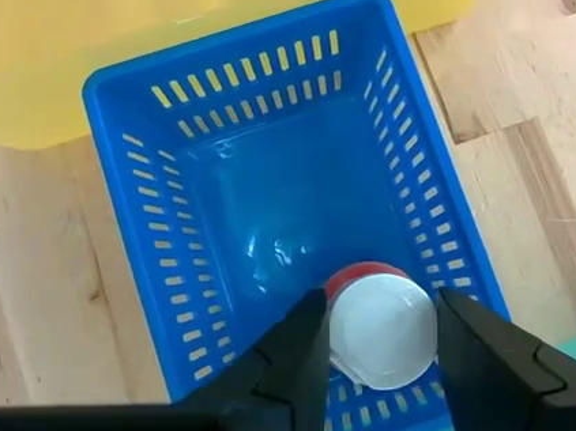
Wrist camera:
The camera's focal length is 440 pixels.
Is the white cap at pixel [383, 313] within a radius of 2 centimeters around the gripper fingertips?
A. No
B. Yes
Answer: B
